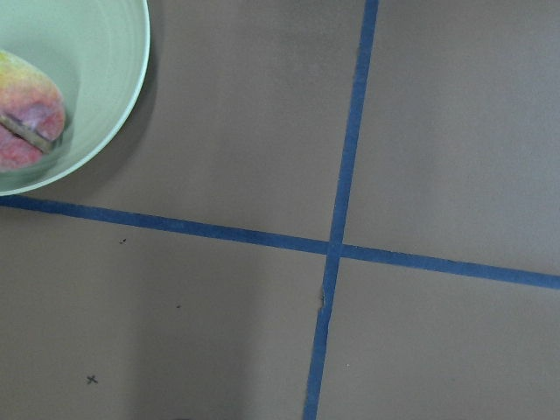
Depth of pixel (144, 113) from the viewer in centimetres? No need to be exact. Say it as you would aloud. Thirty-one centimetres.
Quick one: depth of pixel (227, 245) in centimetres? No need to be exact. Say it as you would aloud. Thirty-one centimetres.
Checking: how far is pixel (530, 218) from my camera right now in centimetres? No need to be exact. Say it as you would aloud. Thirty-one centimetres.
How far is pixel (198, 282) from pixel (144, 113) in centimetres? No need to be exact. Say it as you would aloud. Fourteen centimetres.
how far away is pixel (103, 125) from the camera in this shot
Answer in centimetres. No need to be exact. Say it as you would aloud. Twenty-nine centimetres.
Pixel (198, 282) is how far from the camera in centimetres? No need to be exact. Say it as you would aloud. Thirty-one centimetres.
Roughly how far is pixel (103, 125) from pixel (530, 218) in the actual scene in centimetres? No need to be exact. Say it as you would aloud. Thirty-two centimetres.
